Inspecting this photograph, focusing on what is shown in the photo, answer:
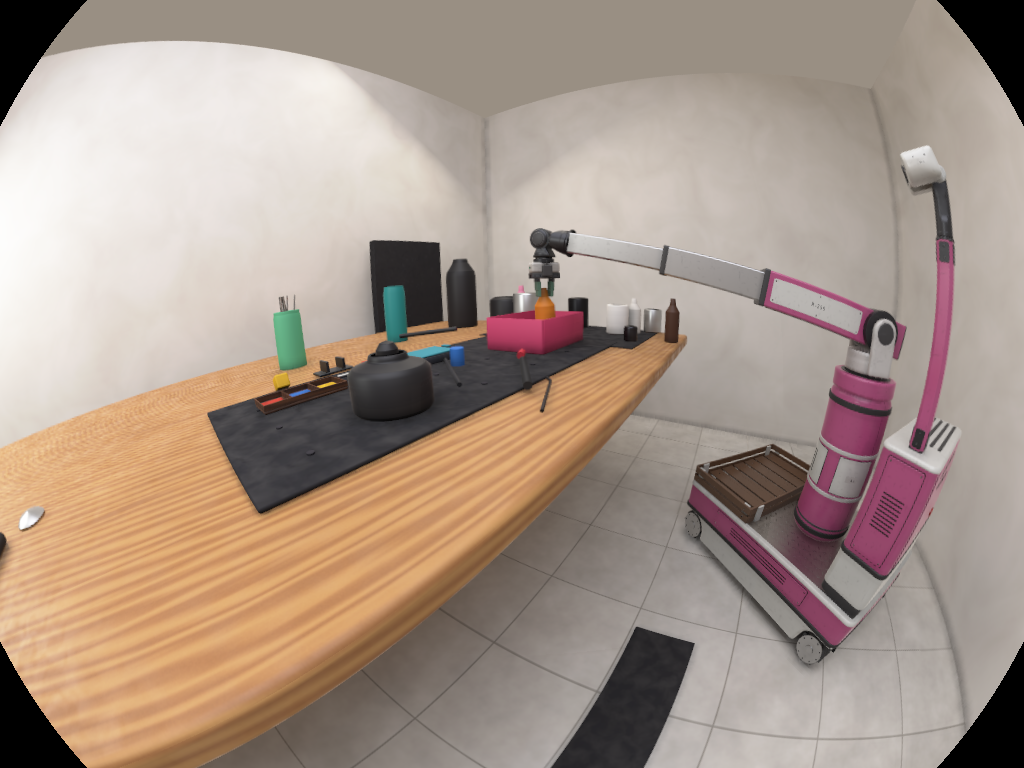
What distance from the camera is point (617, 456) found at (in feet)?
6.295

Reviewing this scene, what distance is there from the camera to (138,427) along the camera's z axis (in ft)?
1.689

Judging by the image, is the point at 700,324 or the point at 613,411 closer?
the point at 613,411

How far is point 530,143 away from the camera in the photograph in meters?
2.368

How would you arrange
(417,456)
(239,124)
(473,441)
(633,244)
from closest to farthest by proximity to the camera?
(417,456) → (473,441) → (633,244) → (239,124)

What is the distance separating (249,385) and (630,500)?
161.4cm

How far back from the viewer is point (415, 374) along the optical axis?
58.1 centimetres

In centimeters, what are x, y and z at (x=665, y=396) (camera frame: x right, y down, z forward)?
(111.0, 9.0, 233.1)

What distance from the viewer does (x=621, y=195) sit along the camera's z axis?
2.118m

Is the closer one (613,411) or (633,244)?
(613,411)

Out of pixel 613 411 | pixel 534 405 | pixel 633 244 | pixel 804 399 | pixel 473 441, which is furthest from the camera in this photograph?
pixel 804 399

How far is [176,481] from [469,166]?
2950mm

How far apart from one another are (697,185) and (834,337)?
134.7cm

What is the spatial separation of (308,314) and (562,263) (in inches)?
72.15

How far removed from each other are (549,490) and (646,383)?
1.632 feet

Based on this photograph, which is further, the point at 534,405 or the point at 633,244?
the point at 633,244

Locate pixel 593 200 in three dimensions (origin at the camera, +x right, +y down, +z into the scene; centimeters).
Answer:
(59.9, -134.8, 224.5)

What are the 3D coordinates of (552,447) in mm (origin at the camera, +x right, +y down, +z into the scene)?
(58, 91, 489)

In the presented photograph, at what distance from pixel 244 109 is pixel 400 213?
1292mm

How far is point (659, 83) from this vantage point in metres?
1.651

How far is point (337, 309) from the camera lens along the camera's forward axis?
1.852 meters

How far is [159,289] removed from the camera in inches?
37.84

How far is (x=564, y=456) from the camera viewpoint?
0.462 metres
